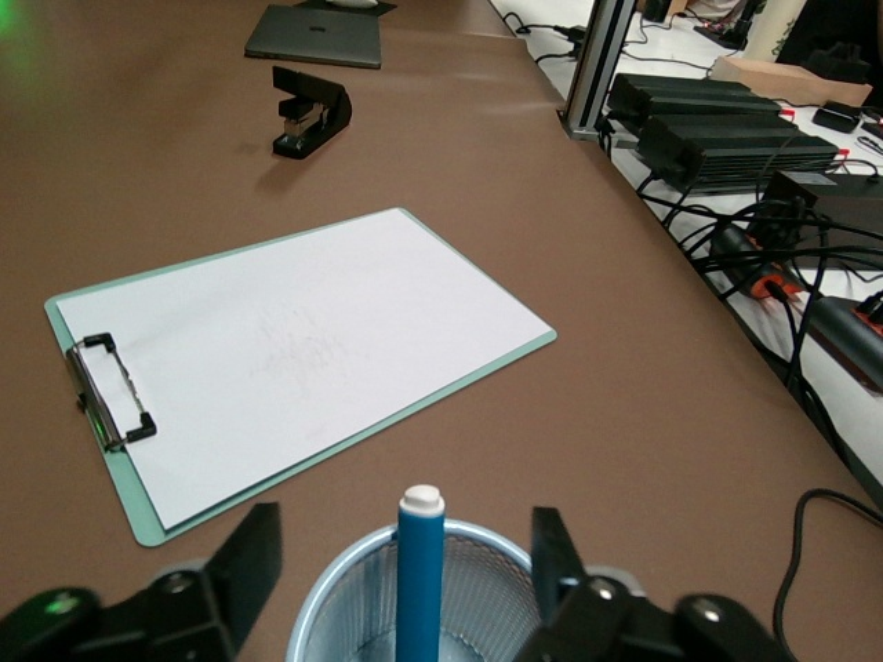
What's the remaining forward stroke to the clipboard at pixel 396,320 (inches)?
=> 10.0 in
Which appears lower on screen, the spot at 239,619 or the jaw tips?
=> The spot at 239,619
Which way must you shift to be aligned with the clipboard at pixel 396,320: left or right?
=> Left
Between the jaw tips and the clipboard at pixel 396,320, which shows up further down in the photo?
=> The jaw tips
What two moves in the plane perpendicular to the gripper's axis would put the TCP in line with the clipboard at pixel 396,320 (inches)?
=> Left by 0.9 in, up by 1.6 in
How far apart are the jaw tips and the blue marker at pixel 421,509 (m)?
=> 0.007 m
